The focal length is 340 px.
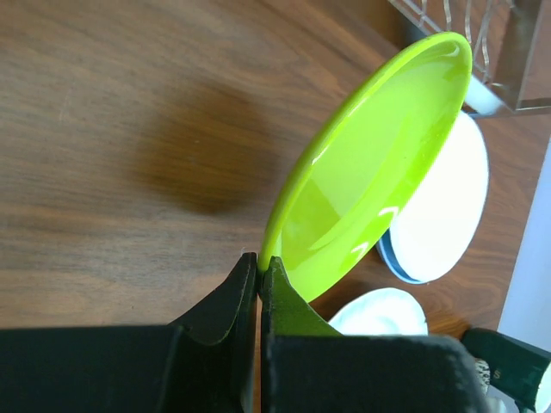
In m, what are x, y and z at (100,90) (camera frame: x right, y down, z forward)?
(-0.107, -0.070, 0.196)

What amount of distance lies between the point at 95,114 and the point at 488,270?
59.0cm

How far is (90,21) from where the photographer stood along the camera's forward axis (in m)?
0.188

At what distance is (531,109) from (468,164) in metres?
0.076

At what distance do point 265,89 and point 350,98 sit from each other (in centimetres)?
16.1

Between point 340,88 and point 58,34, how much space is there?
212mm

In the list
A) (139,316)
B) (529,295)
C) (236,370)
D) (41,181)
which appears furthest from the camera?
(529,295)

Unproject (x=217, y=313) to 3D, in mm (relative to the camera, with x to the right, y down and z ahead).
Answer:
(-16, 26, 85)

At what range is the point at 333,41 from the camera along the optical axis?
0.941 feet

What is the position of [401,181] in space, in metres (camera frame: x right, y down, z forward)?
(0.077, -0.018, 0.214)

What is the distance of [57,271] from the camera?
0.200 meters

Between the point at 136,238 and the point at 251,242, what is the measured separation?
0.294 feet

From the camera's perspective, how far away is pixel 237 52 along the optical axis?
0.786ft

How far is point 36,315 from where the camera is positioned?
7.78 inches

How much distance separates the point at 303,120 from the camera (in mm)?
283

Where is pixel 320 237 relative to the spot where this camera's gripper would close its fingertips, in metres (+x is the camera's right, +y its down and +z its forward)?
(0.031, -0.008, 0.045)

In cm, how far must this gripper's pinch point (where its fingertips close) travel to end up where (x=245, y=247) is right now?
12.6

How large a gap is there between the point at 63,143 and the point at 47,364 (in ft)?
0.647

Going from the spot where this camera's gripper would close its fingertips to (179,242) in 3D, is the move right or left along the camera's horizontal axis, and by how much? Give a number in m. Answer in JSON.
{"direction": "left", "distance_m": 0.064}

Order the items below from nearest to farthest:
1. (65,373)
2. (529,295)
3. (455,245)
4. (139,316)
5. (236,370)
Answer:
(65,373) → (236,370) → (139,316) → (455,245) → (529,295)

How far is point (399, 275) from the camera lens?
1.136 feet

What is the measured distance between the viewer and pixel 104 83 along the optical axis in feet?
0.646

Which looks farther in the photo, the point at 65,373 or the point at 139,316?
the point at 139,316

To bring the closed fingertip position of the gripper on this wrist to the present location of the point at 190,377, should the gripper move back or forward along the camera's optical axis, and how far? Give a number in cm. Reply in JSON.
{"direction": "back", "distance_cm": 10.5}

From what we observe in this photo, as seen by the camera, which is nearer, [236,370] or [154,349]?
[154,349]

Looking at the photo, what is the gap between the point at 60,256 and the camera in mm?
200

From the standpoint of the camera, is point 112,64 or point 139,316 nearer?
point 112,64
